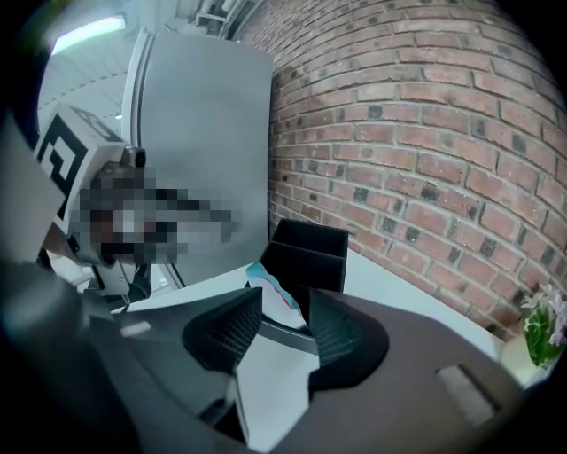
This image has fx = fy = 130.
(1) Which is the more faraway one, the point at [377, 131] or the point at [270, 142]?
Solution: The point at [270, 142].
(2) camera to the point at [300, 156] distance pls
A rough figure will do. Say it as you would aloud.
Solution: Four hundred ninety-two millimetres.
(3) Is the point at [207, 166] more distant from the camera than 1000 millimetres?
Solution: No.
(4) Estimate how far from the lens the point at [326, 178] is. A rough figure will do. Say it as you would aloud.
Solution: Four hundred twenty-nine millimetres.
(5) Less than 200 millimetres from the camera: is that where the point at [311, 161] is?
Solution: No.
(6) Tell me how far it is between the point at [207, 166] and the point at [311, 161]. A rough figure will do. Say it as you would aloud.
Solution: Three hundred seventy-five millimetres.
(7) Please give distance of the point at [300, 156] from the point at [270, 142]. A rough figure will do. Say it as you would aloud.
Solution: Two hundred forty millimetres.
